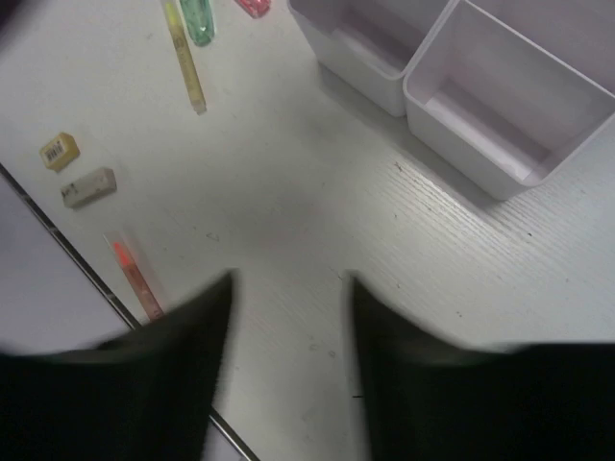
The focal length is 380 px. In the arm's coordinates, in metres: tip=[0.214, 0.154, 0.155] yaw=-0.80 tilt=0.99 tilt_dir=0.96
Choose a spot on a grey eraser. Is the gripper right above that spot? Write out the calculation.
Grey eraser: pixel (94, 184)
Where the gripper would land: (351, 273)
Error right in the picture ≈ -0.237 m
Error up in the picture ≈ 0.079 m
Picture right, in the arm's axes = (cos(yaw), sin(yaw)) = (cos(-0.80), sin(-0.80)) = (0.697, -0.717)
Picture up, in the arm's axes = (-sin(yaw), cos(yaw)) = (0.717, 0.697)
Move = error right × picture right + error up × picture up = -0.237 × (0.697, -0.717) + 0.079 × (0.717, 0.697) = (-0.109, 0.225) m
Goal = tip + move = (0.214, 0.154) + (-0.109, 0.225) = (0.105, 0.379) m
Length of the move = √((-0.109)² + 0.225²) = 0.250 m
Lined up (within 0.02 m)? 0.250 ≥ 0.02, so no
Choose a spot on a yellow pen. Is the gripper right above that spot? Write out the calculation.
Yellow pen: pixel (174, 21)
Where the gripper would land: (351, 273)
Error right in the picture ≈ -0.157 m
Error up in the picture ≈ 0.223 m
Picture right, in the arm's axes = (cos(yaw), sin(yaw)) = (cos(-0.80), sin(-0.80)) = (0.697, -0.717)
Picture up, in the arm's axes = (-sin(yaw), cos(yaw)) = (0.717, 0.697)
Move = error right × picture right + error up × picture up = -0.157 × (0.697, -0.717) + 0.223 × (0.717, 0.697) = (0.050, 0.268) m
Goal = tip + move = (0.214, 0.154) + (0.050, 0.268) = (0.264, 0.422) m
Length of the move = √(0.050² + 0.268²) = 0.273 m
Lined up (within 0.02 m)? 0.273 ≥ 0.02, so no
